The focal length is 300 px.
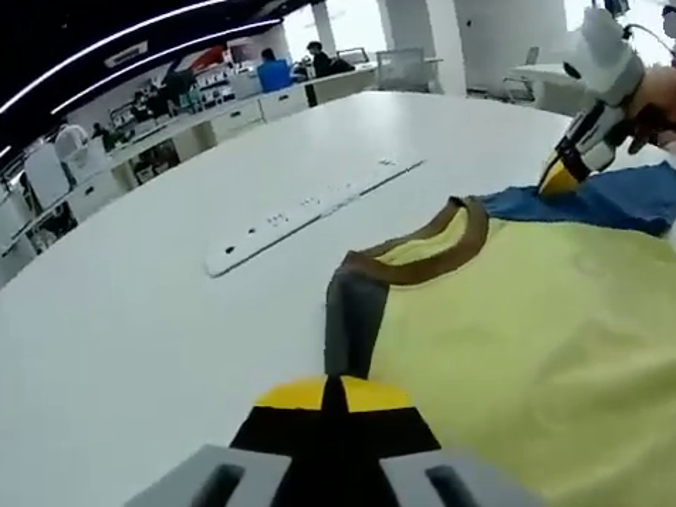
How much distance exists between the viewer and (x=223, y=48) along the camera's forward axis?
202.13 inches

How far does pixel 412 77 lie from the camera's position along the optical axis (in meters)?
2.313

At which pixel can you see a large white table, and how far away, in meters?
(102,344), 0.216 meters

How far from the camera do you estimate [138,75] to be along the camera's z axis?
4389 mm

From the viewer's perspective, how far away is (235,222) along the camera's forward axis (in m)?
0.343

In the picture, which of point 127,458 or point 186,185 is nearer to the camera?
point 127,458

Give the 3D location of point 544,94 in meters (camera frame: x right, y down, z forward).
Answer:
(1.586, -1.207, 1.641)

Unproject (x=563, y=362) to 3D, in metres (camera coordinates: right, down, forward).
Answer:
(0.125, 0.060, 0.123)

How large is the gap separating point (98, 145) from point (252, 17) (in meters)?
5.719

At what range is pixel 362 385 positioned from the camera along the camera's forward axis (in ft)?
0.344

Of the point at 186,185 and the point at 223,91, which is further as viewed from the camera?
the point at 223,91

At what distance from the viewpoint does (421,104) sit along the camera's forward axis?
2.198 feet

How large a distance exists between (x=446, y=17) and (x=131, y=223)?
4639 mm

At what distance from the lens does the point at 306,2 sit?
15.508 feet

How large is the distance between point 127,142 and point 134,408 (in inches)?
181.14

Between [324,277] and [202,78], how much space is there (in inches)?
253.20

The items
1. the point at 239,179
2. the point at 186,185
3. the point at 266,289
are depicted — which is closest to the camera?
the point at 266,289

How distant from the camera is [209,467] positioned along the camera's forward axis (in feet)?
0.177
